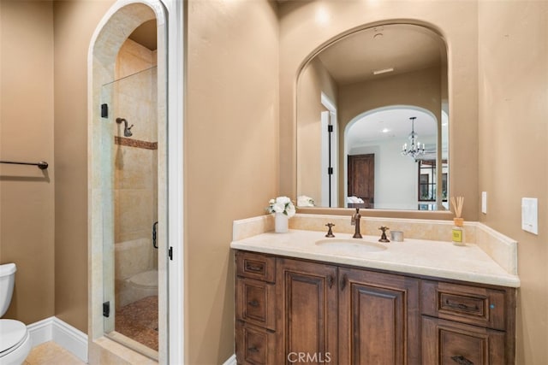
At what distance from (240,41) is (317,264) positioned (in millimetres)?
1547

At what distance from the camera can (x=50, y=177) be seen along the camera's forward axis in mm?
2023

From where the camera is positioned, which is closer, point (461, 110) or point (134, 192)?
point (461, 110)

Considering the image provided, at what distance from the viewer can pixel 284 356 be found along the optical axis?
1415 mm

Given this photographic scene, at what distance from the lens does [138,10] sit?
1.60 m

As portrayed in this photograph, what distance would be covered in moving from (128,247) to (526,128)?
8.70 feet

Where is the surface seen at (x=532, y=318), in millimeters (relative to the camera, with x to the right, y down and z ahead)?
(863, 455, 827)

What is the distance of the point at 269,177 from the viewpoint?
202 cm

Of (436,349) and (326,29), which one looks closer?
(436,349)

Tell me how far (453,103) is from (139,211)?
261 cm

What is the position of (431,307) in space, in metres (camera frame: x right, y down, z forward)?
(0.68, 0.54, 1.07)

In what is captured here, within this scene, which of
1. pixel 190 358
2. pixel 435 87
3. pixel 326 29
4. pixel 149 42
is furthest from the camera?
pixel 149 42

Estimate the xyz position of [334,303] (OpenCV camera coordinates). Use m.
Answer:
(0.31, 0.63, 1.28)

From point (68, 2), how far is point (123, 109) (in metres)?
0.87

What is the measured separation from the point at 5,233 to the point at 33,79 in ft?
3.94

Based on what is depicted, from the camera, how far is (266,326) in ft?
4.83

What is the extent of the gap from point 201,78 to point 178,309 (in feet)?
4.19

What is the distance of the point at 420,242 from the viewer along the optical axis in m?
1.57

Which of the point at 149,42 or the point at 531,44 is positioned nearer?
the point at 531,44

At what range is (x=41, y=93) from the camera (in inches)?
78.2

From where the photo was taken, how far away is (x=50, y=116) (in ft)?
6.68

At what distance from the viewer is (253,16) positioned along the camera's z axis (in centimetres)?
184

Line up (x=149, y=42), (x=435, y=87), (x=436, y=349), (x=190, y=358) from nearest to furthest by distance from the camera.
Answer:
1. (x=436, y=349)
2. (x=190, y=358)
3. (x=435, y=87)
4. (x=149, y=42)
